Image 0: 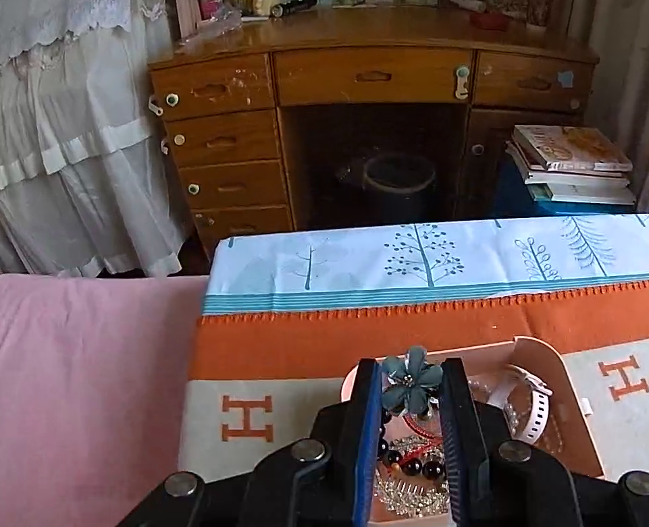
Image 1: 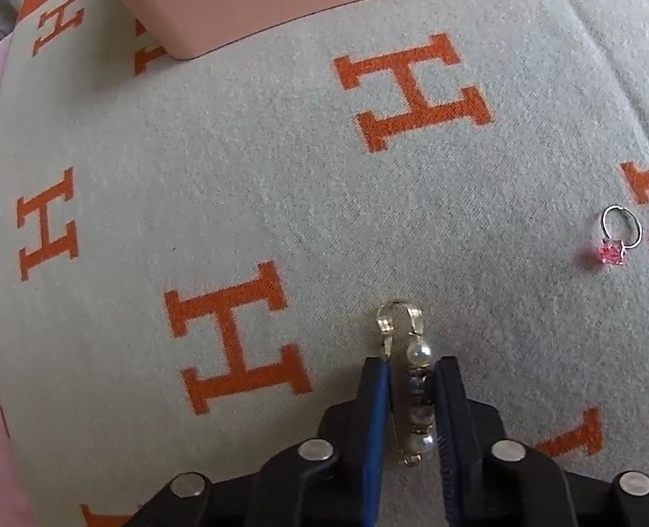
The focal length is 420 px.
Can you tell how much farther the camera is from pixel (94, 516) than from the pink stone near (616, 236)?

2.6 centimeters

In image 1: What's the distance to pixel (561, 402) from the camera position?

11.2 centimeters

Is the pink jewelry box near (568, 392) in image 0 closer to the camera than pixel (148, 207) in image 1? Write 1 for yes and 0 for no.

0

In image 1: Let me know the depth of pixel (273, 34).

15.4 centimeters

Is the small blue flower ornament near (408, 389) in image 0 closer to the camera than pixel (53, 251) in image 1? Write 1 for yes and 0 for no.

1

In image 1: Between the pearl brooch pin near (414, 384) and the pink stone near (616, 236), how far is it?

8.6 centimeters

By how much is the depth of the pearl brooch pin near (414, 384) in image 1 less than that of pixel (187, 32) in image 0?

98.8 centimeters

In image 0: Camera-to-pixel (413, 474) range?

26.6 centimeters

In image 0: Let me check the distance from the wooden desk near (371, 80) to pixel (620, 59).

64.3 centimeters

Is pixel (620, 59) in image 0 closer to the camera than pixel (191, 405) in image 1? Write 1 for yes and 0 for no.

0

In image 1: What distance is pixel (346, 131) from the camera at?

14.0 centimeters

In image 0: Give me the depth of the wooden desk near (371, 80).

94.3 centimeters

